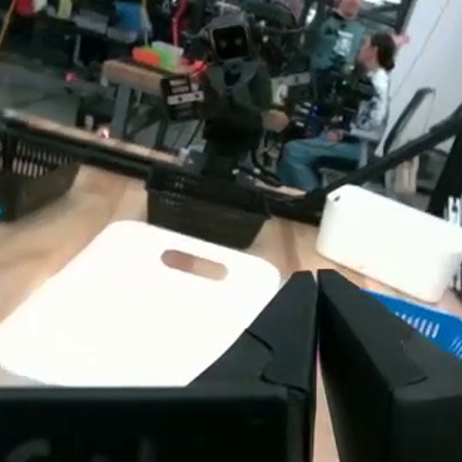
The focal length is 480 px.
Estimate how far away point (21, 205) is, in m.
0.502
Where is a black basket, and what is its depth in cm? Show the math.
Location: (207, 208)
Edges: (149, 193), (264, 222)
Span in the image = sqrt((264 - 149)^2 + (222 - 193)^2) = 119 px
Actual span: about 14.9 cm
Distance = focal length * actual span / span in the image = 480 * 14.9 / 119 = 60.1 cm
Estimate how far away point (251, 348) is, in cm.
6.9
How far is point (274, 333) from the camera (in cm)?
7.4
